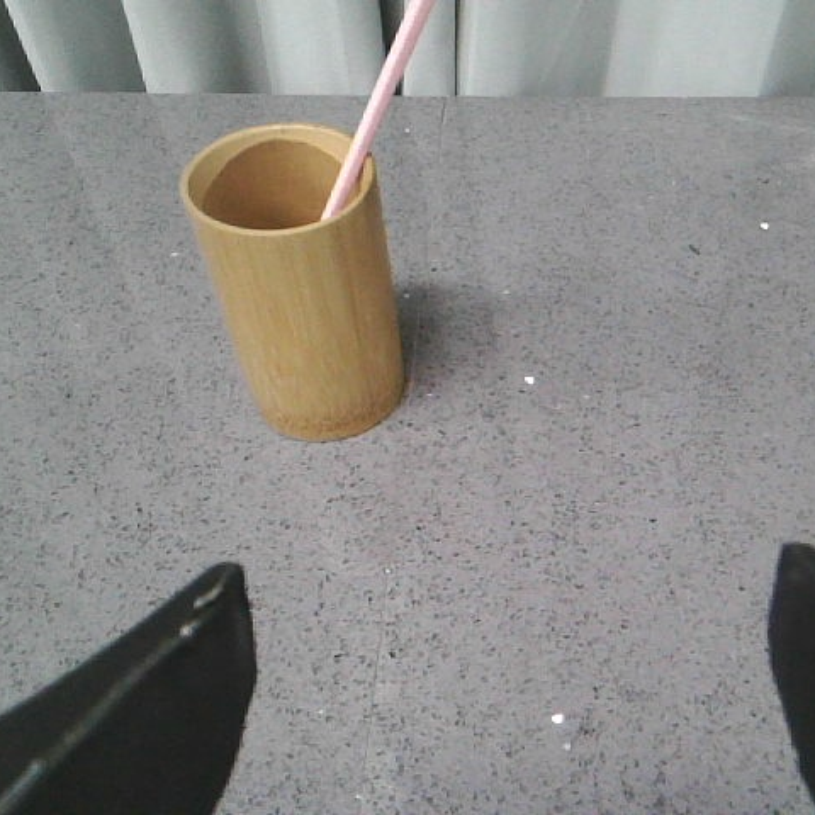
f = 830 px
- Edge to edge, how wide is the bamboo cup at 301,281?
- 73 mm.
- Could you tell me how far apart the bamboo cup at 301,281 and the pale pink chopstick at 403,38 really are?
- 101 mm.
- Estimate the camera's range to the pale pink chopstick at 403,38.
- 323 mm.
- Compute the real length of the bamboo cup at 301,281.
- 145 mm.
